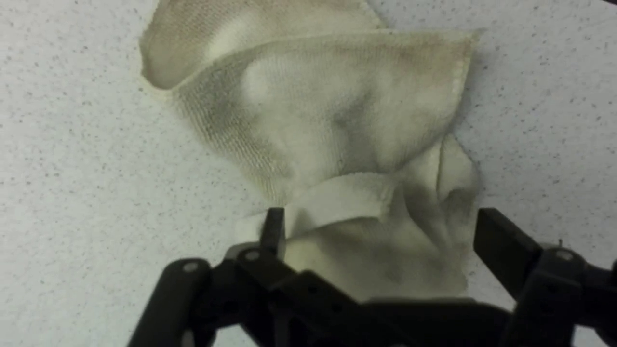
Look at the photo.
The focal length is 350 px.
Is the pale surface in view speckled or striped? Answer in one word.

Speckled

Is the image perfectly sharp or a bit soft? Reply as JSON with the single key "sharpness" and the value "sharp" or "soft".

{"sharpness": "soft"}

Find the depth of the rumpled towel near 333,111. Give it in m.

About 0.189 m

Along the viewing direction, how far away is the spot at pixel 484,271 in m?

About 0.247 m

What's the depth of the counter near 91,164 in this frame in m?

About 0.219 m

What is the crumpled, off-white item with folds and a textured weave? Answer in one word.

Towel

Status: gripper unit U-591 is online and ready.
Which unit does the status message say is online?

The status message says unit U-591 is online.

